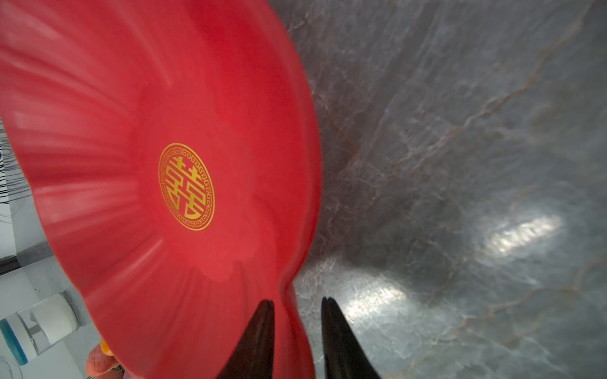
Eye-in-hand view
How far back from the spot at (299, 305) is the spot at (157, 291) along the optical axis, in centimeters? ~4.5 centimeters
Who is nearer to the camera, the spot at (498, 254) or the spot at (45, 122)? the spot at (498, 254)
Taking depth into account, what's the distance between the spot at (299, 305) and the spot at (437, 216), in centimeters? ~9.0 centimeters
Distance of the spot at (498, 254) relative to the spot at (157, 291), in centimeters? ~21.7 centimeters
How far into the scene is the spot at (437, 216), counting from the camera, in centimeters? ~8.2 centimeters
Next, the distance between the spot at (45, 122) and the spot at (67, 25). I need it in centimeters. ~7.1 centimeters
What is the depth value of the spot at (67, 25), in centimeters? ~11.7 centimeters
